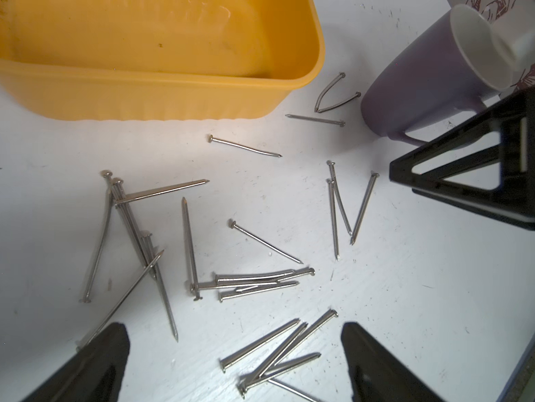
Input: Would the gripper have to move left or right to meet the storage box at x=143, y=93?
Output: The storage box at x=143, y=93? left.
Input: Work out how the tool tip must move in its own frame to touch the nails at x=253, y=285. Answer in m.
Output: You'd move 0.013 m to the right, 0.053 m down and 0.076 m forward.
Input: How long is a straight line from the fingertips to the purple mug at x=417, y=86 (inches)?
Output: The purple mug at x=417, y=86 is 10.3 in away.
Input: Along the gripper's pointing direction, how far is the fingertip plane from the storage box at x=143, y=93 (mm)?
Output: About 100 mm, forward only.
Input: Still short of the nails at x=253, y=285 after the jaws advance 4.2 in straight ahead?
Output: no
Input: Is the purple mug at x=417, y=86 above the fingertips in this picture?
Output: Yes.
